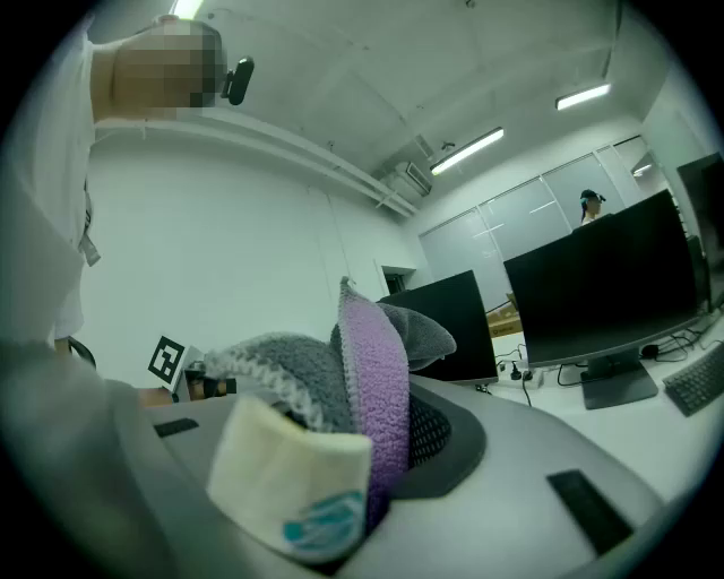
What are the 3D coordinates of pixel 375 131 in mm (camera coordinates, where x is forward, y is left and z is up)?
(2060, -197, 2361)

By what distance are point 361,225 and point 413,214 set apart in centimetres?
149.0

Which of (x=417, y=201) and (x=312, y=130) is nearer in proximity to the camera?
(x=312, y=130)

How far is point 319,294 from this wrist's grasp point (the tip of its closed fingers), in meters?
1.489

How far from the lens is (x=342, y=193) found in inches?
94.14

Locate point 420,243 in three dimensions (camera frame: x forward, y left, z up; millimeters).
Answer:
(3234, -1150, 870)

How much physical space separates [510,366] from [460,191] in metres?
3.166

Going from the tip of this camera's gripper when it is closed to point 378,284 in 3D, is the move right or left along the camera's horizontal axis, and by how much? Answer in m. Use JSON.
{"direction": "right", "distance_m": 0.221}

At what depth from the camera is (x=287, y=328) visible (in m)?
1.237

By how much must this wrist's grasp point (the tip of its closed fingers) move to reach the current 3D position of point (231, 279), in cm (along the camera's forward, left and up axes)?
(93.0, 91.1, 10.8)

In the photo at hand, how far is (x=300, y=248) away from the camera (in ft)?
5.120

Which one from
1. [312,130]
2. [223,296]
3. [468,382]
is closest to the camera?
[468,382]

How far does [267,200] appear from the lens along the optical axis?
145.4 centimetres

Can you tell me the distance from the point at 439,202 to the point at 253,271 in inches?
127.72

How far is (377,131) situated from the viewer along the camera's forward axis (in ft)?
6.785

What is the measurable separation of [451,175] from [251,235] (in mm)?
3414

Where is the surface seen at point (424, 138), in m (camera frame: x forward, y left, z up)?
(2.310, -1.084, 2.580)

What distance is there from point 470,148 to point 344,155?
74.85 inches

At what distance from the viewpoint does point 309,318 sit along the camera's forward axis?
1.395 meters

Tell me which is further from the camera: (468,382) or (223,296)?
(223,296)

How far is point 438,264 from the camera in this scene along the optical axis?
3013mm

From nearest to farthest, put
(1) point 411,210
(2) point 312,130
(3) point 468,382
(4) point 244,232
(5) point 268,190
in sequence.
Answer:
(3) point 468,382 → (4) point 244,232 → (5) point 268,190 → (2) point 312,130 → (1) point 411,210

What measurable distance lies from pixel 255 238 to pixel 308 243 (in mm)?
521

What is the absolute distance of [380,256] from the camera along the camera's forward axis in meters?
2.492

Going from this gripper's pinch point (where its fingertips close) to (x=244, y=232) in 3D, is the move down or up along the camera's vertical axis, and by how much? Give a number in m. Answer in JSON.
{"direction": "up", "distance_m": 0.505}

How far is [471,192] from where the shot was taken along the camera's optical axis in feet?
8.184
